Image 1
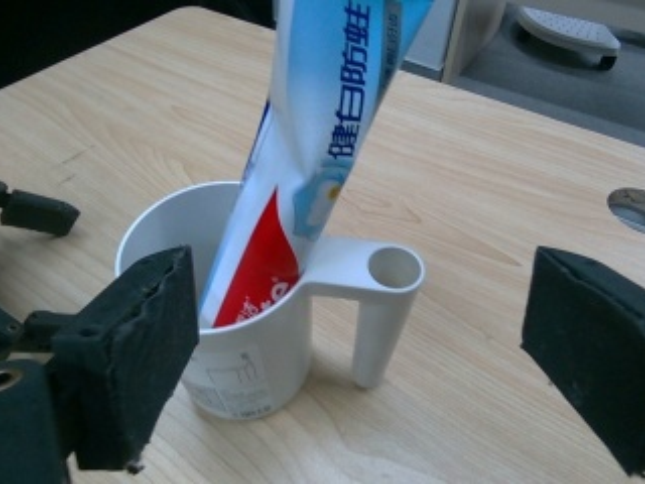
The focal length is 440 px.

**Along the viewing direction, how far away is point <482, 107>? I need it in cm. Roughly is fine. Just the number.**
41

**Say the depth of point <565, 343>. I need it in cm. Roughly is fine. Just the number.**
8

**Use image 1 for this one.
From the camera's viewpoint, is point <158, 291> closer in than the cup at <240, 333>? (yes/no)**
yes

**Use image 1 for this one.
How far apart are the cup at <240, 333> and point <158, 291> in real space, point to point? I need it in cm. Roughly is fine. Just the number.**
8

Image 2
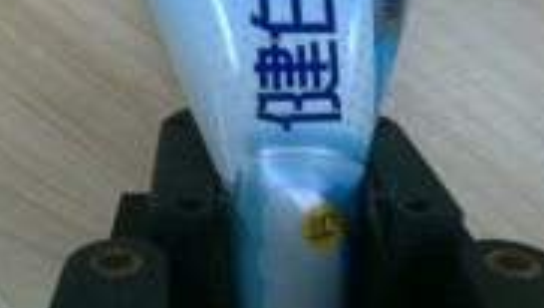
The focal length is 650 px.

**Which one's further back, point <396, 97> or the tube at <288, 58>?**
point <396, 97>

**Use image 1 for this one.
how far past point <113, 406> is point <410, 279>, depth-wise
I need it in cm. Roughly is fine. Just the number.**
11

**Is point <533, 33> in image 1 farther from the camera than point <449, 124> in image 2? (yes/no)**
yes

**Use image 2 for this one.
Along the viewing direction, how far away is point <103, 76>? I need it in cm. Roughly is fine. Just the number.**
13

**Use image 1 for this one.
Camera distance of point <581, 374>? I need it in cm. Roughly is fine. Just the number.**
8

